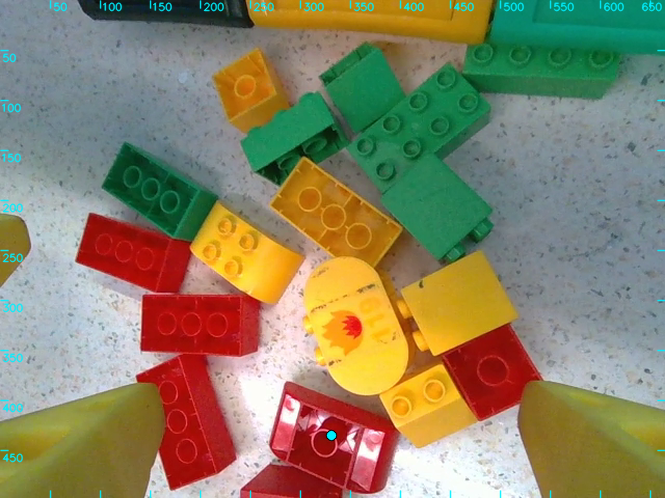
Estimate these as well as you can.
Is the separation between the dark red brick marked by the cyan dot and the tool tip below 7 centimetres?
no
